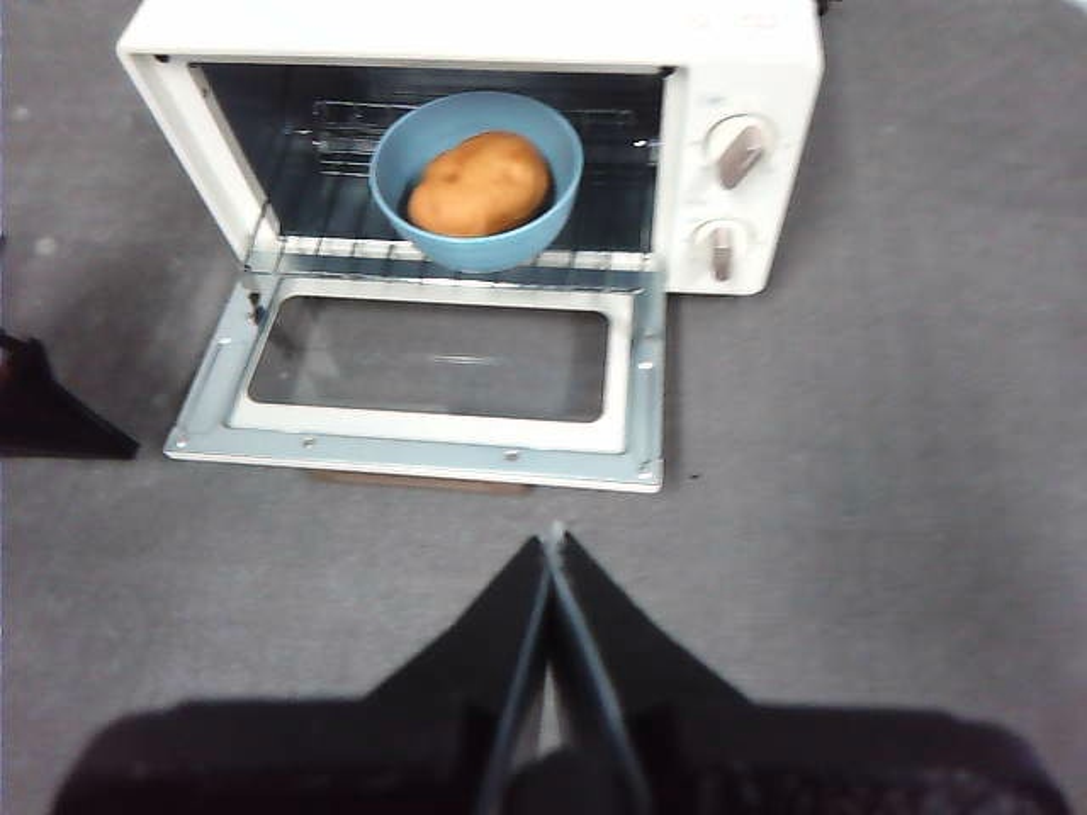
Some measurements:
is the orange-brown potato at 479,185 over 4 cm wide
Answer:
Yes.
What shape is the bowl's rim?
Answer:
The bowl's rim is round.
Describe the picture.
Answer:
A small white toaster oven with its door open sits on a grey surface, with a blue bowl holding an orange-brown potato inside it and dark gripper fingers in the foreground.
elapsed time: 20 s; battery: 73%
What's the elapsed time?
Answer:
20 s
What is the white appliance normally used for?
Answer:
Baking or toasting food
